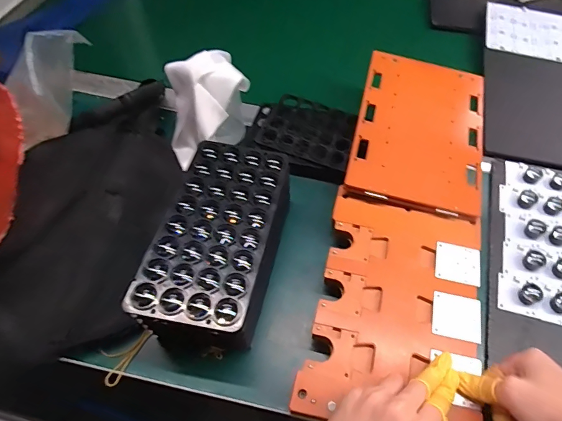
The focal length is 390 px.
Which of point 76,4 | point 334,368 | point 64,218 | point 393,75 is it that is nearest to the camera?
point 334,368

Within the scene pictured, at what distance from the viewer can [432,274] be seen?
1.316 feet

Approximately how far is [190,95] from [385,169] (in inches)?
9.63

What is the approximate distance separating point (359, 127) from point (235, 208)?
19.2 centimetres

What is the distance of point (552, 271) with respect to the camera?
0.419m

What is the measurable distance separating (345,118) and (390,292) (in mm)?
270

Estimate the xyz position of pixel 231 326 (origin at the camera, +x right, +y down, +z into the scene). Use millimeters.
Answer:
(-39, 96, 329)

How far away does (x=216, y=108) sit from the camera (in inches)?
18.41

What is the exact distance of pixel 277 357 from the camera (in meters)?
0.403

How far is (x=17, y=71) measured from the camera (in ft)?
1.418

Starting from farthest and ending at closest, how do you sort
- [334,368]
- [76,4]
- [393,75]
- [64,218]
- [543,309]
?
[76,4] → [393,75] → [64,218] → [543,309] → [334,368]

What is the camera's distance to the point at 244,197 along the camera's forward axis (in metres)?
0.401

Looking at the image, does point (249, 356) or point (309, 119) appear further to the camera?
point (309, 119)

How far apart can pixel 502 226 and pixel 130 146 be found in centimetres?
46.9

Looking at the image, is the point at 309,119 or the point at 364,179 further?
the point at 309,119

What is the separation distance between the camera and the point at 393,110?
495 mm

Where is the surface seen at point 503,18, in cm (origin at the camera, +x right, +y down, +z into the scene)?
(40.2, -34.5, 66.2)

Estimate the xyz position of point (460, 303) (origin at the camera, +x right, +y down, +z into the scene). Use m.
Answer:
(0.185, 0.096, 0.380)

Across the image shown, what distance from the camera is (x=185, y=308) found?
337mm

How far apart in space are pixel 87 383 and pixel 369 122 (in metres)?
0.524

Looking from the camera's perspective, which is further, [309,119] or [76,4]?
[76,4]

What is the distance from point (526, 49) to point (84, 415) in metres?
0.891

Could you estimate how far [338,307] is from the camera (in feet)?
1.269
